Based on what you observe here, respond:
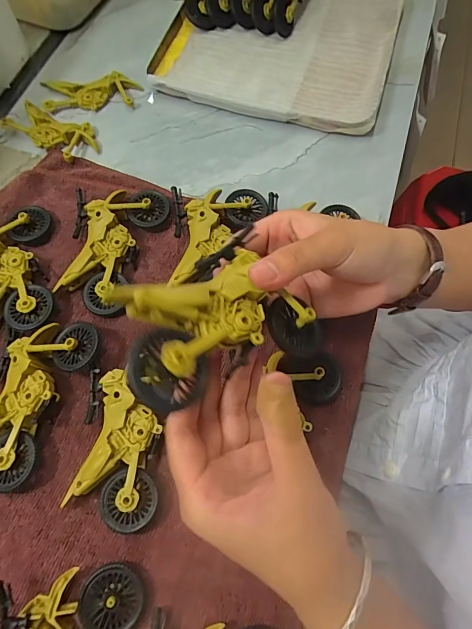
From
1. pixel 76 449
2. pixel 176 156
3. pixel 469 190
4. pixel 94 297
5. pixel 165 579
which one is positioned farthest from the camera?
pixel 469 190

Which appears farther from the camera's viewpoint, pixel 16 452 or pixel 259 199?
pixel 259 199

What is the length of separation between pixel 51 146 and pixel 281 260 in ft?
0.970

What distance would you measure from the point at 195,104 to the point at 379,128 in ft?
0.623

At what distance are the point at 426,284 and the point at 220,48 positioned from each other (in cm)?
35.5

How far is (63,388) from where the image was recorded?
276 mm

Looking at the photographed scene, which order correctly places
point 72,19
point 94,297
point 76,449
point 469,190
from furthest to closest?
point 469,190 > point 72,19 > point 94,297 > point 76,449

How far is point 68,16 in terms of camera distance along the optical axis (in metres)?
0.410

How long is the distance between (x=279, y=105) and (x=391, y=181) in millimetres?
135

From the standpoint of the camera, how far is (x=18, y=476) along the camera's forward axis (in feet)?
0.791

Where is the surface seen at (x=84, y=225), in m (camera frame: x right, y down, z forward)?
(-0.128, -0.075, 0.316)

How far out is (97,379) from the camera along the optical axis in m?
0.267

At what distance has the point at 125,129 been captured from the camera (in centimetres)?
37.9

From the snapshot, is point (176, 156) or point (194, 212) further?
point (176, 156)

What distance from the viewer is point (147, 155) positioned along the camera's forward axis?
0.367 metres

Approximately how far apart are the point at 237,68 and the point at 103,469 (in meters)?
0.410

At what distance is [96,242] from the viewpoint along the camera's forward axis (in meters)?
0.306

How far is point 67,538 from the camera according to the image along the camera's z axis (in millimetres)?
239

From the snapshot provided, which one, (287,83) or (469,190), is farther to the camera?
(469,190)

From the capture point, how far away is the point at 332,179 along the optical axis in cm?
36.0

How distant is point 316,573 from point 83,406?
18.7cm

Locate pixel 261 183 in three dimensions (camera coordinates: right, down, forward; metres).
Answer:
(0.024, -0.124, 0.355)

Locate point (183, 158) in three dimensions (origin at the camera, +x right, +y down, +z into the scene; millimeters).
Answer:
(-51, -153, 368)
